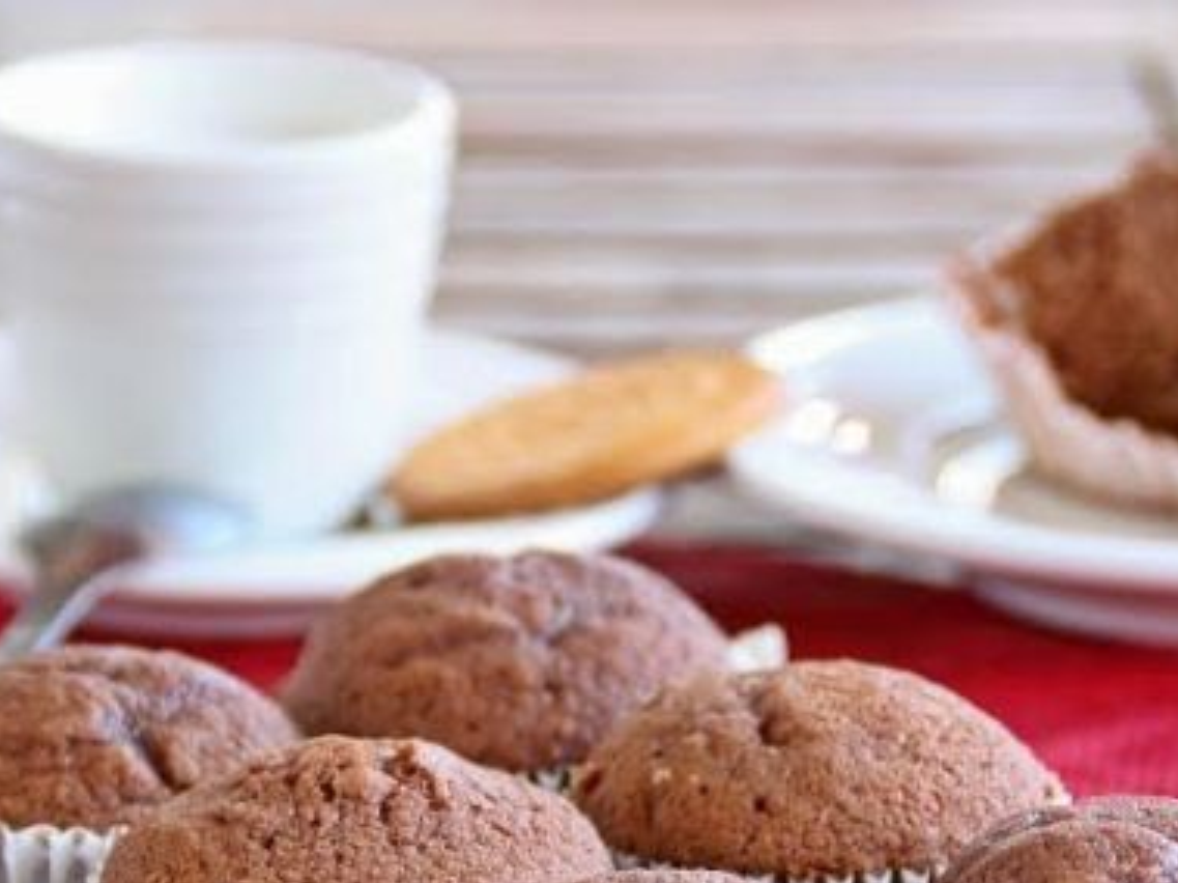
[request] the depth at the biscuit @ (585, 436)?
[reply] ~96.4 centimetres
[request] The spot at pixel (576, 309): how much farther than the spot at pixel (1073, 847)?
[reply] ~46.4 centimetres
[request] How far is the spot at pixel (955, 393) from where the picture was taken?
[reply] ~102.5 centimetres
[request] Give me the range from the camera to the spot at pixel (501, 822).
[reply] ~67.9 centimetres
[request] How far would I have to move to get from the spot at pixel (955, 393) to the biscuit @ (585, 436) in a straight line?
[reply] ~9.2 centimetres
[request] how far between the spot at pixel (1073, 847) and the spot at pixel (501, 822)
[reply] ~7.2 centimetres
